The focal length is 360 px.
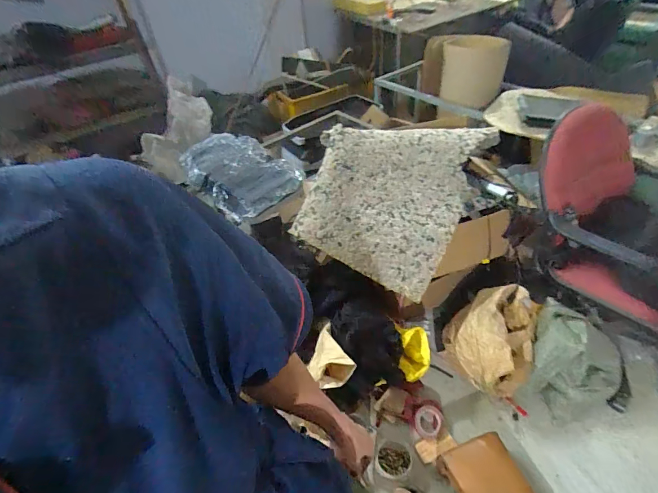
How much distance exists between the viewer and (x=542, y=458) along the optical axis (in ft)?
4.20

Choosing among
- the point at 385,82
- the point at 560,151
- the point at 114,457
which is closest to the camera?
the point at 114,457

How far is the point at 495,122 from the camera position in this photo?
70.70 inches

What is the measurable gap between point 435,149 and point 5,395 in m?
1.46

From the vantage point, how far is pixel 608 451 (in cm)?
123.0

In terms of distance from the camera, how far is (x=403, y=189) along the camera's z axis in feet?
4.61

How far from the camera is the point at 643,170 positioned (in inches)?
57.82

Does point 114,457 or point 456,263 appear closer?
point 114,457

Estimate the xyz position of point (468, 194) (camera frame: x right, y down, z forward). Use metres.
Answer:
(0.561, -0.211, 1.418)

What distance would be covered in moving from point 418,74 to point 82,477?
8.376ft

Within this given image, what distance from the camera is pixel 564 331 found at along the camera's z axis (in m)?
1.27

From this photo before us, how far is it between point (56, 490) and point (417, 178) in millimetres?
1403

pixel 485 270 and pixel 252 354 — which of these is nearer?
pixel 252 354

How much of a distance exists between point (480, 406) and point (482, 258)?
597mm

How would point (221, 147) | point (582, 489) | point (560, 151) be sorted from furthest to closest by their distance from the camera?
point (221, 147) > point (560, 151) > point (582, 489)

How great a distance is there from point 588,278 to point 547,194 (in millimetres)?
456

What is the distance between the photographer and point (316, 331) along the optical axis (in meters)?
1.37

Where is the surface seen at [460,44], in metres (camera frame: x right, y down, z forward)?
(0.781, -1.198, 2.076)

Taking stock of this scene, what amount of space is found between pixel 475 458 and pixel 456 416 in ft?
0.76

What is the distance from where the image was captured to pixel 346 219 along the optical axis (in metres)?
1.33

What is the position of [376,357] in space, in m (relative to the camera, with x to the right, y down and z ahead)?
(0.186, 0.426, 1.377)

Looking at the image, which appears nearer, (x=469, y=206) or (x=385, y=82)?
(x=469, y=206)

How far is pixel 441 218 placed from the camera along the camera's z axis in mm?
1370
